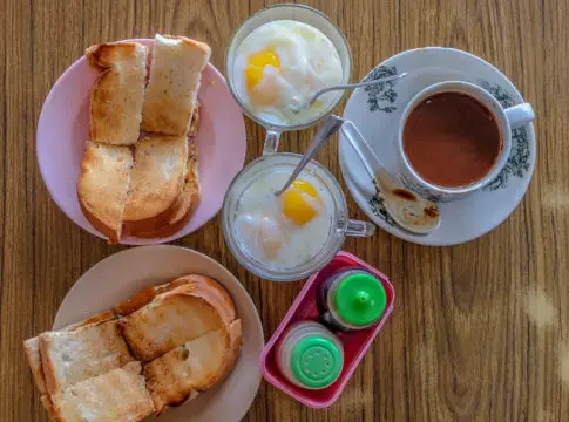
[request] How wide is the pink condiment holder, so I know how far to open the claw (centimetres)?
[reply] 6.6 cm
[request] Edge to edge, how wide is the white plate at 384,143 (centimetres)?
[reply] 14.9 cm
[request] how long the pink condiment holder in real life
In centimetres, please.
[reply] 11.5 cm
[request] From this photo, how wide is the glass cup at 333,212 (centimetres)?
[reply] 11.0 cm
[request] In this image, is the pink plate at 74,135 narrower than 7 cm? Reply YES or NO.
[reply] NO
